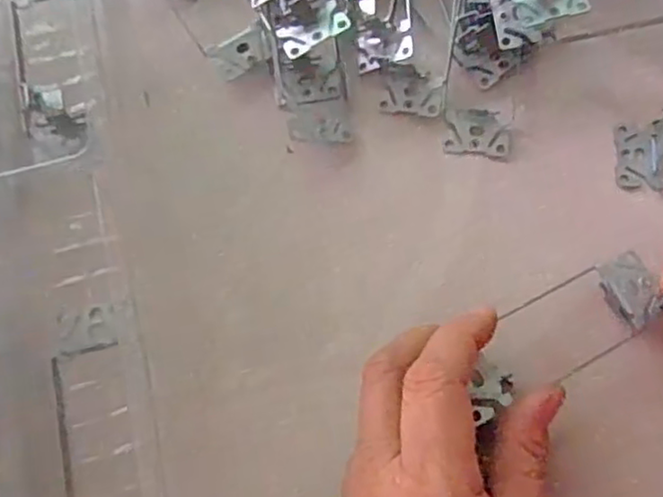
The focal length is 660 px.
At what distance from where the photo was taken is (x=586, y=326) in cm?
28.8

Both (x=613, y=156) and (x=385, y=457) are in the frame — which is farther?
(x=613, y=156)

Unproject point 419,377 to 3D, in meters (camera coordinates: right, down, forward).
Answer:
(0.033, 0.048, 0.243)

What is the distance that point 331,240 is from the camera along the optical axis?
0.320 m

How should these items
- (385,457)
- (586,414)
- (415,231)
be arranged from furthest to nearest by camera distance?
(415,231) → (586,414) → (385,457)

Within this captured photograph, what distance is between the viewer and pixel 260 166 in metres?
0.333

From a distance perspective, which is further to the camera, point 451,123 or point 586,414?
point 451,123

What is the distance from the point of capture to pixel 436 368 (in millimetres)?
242

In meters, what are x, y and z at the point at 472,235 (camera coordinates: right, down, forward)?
(0.069, -0.006, 0.308)

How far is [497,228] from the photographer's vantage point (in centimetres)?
30.7

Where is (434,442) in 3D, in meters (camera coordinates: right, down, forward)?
(0.037, 0.067, 0.229)

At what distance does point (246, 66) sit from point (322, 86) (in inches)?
1.53

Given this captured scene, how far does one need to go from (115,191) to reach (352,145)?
4.37 inches

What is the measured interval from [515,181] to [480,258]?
0.139 feet

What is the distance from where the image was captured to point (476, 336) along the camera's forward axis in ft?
0.839

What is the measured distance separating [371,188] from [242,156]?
0.066 metres

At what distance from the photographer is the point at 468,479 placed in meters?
0.227

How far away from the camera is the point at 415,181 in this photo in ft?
1.044

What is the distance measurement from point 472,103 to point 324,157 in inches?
3.10

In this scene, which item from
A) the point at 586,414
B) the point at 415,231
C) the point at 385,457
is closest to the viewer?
the point at 385,457

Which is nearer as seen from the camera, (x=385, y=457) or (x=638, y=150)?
(x=385, y=457)

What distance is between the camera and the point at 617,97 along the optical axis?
1.015 feet

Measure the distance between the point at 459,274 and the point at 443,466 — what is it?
10.3 centimetres
